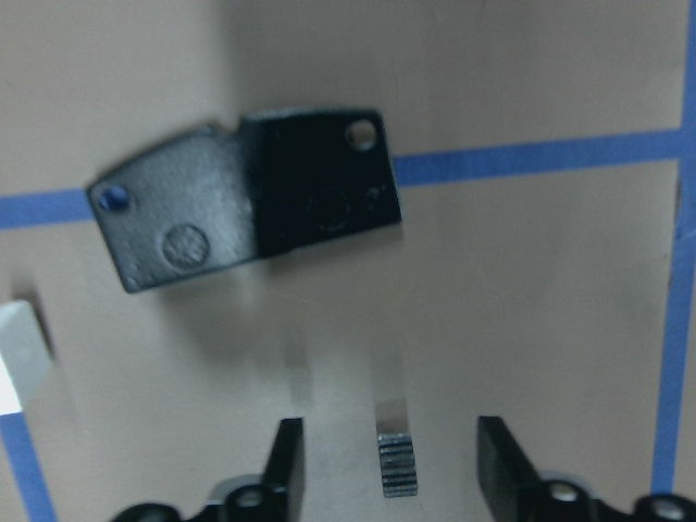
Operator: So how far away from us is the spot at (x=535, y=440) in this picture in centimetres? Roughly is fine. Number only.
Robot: 20
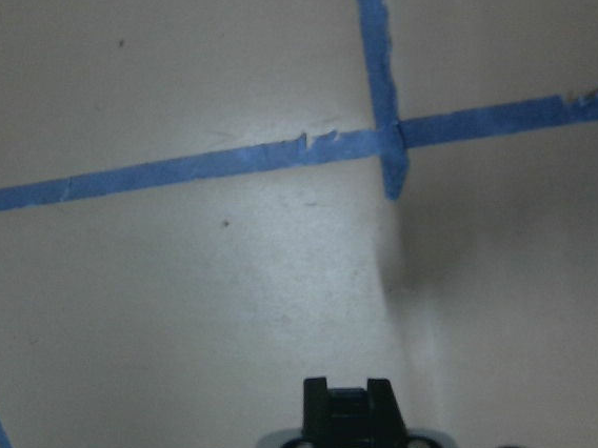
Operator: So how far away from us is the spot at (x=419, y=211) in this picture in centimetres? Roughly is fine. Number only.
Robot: 18
